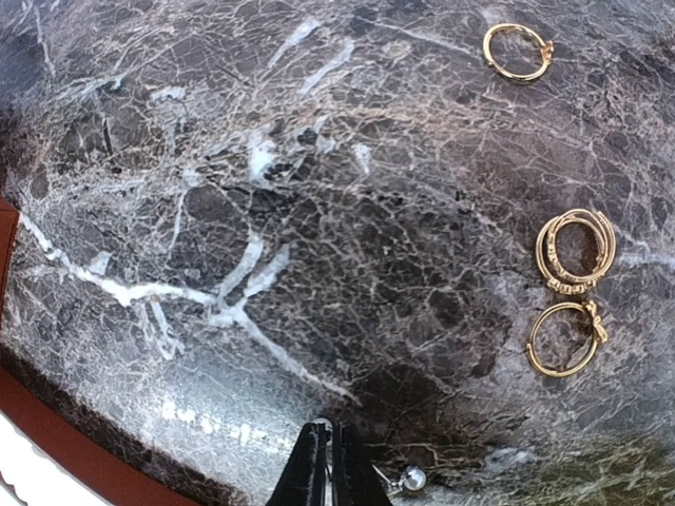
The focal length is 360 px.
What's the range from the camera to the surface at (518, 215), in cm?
9.0 cm.

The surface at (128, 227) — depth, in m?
0.115 m.

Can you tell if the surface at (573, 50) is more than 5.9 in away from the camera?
No.

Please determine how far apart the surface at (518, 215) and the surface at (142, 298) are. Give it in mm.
122 mm.

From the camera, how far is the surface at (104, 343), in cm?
11.8 cm.

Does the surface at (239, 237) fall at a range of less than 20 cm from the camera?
Yes.

